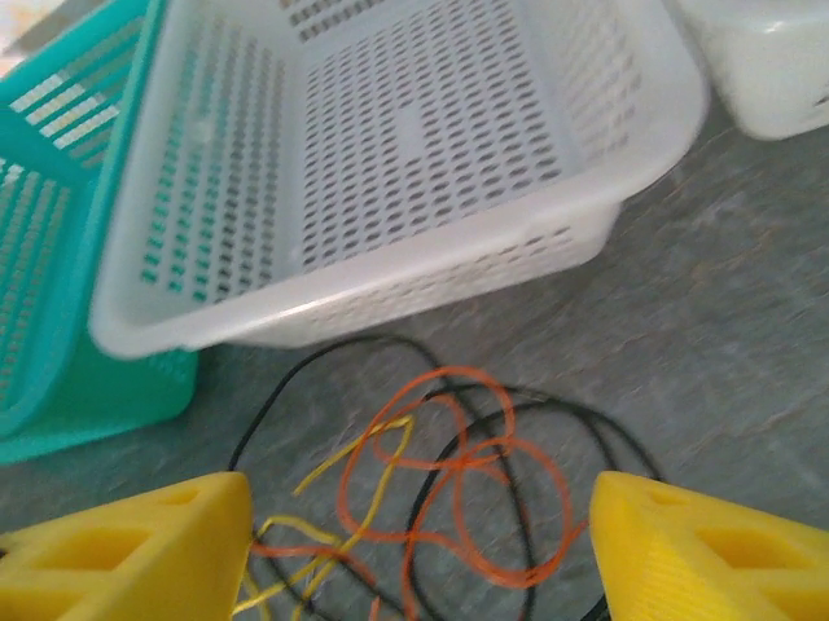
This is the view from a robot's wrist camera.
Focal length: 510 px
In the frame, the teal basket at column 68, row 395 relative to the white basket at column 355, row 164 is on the left.
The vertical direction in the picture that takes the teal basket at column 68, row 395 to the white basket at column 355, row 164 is up.
